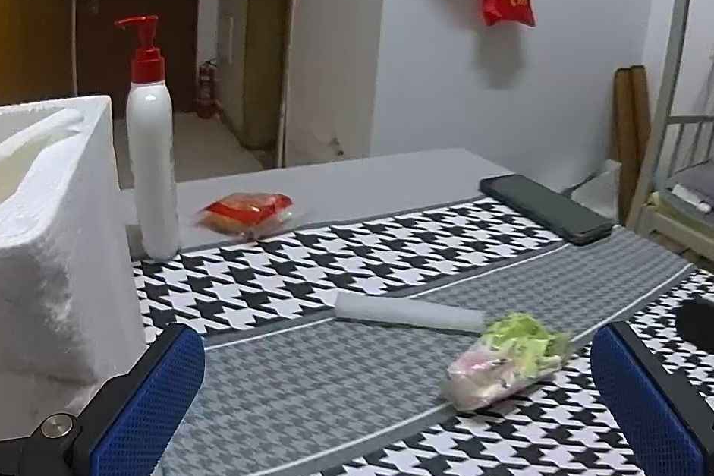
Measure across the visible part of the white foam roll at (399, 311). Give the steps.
Physical span ≈ 10.8 cm
Opposite edges: (335, 304), (486, 321)
Span in the image = √((486 − 335)² + (321 − 304)²) = 152 px
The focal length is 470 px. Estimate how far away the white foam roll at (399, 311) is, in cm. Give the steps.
Depth = focal length × physical span ÷ span in the image = 470 × 10.8 ÷ 152 = 33.4 cm
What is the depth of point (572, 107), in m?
2.001
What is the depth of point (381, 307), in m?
0.322
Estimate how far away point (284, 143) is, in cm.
223.3
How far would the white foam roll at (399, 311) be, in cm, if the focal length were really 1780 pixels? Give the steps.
Depth = focal length × physical span ÷ span in the image = 1780 × 10.8 ÷ 152 = 126.5 cm
